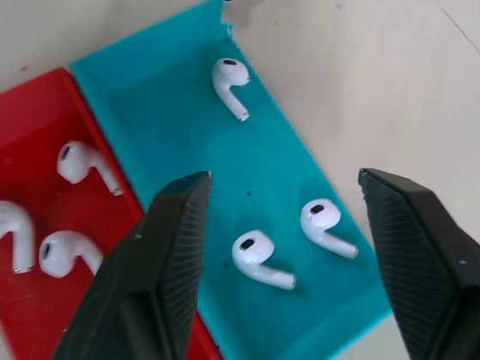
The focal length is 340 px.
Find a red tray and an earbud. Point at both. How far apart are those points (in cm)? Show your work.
Red tray: pixel (29, 312), depth ≈ 14.5 cm
Earbud: pixel (252, 247), depth ≈ 14.6 cm
Gap in the image plane ≈ 9.9 cm
Depth gap = 14.6 − 14.5 = 0.1 cm
Straight-line distance = √(gap in the image plane² + depth gap²) = √(9.9² + 0.1²) = 9.9 cm
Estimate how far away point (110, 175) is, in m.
0.156
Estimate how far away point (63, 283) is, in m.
0.149
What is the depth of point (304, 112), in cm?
18.8
